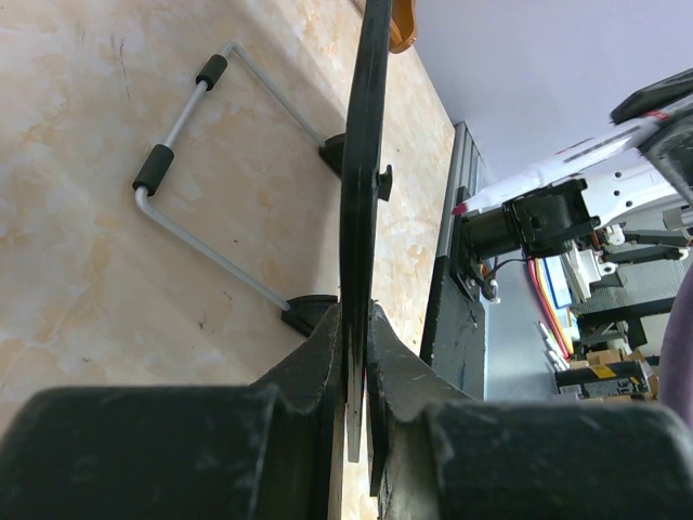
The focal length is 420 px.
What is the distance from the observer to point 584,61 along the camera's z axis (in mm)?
675

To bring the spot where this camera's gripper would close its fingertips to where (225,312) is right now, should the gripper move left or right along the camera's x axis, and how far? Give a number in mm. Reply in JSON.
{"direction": "left", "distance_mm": 66}

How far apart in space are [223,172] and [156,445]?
23.0cm

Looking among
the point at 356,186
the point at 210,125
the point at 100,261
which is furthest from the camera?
the point at 210,125

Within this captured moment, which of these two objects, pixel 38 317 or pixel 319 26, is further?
pixel 319 26

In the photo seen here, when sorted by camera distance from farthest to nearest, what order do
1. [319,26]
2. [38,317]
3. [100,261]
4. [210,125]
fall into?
[319,26], [210,125], [100,261], [38,317]

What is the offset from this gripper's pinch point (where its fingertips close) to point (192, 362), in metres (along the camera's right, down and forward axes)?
(-0.075, 0.028, 0.046)

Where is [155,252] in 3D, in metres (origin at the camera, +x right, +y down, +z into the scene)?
(-0.091, -0.004, 0.195)

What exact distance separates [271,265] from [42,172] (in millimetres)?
124

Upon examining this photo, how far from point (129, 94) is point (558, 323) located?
3.126 feet

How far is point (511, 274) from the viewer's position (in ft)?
2.54

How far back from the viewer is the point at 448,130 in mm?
706

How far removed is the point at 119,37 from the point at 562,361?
952 mm

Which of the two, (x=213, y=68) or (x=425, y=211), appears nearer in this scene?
(x=213, y=68)

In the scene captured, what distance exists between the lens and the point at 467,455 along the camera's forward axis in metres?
0.03

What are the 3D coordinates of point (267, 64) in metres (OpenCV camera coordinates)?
(-0.063, -0.146, 0.313)

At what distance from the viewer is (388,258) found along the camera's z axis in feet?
1.28

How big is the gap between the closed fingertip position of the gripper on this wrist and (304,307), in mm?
114

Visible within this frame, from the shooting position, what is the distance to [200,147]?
0.774ft

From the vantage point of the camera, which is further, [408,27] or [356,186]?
[408,27]

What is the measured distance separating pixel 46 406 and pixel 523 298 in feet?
2.80

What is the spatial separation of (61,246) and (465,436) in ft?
0.59

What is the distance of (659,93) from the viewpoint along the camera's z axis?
0.16 metres

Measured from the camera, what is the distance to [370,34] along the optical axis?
0.273 ft

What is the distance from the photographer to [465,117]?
2.544 ft

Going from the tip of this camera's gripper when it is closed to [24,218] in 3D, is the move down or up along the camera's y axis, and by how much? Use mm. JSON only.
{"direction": "up", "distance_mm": 35}

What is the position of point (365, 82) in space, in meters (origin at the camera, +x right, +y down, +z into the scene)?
(0.002, -0.032, 0.076)
